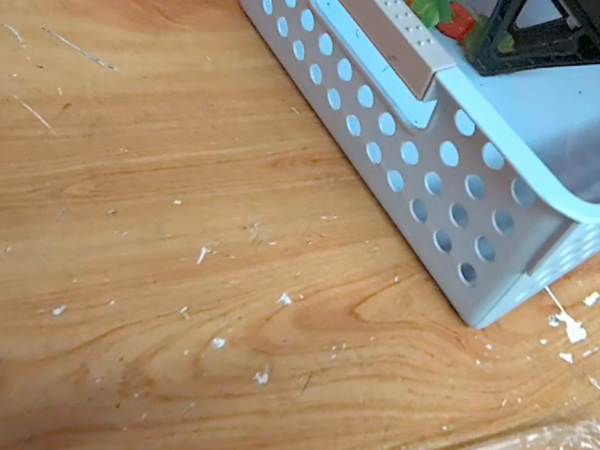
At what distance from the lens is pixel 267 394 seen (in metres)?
0.21

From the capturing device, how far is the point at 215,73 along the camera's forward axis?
0.934 feet

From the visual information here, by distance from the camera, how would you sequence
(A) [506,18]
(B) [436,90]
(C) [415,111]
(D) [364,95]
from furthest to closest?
(A) [506,18], (D) [364,95], (C) [415,111], (B) [436,90]

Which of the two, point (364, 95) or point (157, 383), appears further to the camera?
point (364, 95)

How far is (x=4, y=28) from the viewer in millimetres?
272

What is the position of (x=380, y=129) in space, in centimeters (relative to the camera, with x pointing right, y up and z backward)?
(3.2, 3.5, -23.7)

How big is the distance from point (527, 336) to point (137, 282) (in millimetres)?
145

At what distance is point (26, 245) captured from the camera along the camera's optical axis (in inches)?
8.71

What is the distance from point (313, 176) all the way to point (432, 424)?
104mm

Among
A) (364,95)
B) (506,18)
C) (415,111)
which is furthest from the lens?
(506,18)

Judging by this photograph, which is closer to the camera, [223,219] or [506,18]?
[223,219]

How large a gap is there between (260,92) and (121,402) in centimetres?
13.7

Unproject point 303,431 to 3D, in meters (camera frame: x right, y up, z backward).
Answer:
(0.004, -0.059, -0.205)

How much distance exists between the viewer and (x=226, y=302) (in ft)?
0.73

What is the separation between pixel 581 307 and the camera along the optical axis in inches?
10.07

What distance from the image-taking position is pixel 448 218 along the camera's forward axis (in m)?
0.22

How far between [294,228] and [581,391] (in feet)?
0.41

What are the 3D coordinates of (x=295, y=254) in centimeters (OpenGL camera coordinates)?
(0.1, -1.0, -24.0)

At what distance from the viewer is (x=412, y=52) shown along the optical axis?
0.632 ft

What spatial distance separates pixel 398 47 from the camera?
0.649 ft

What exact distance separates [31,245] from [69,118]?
0.177 ft

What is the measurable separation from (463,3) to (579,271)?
0.18 meters

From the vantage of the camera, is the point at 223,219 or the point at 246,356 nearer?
the point at 246,356
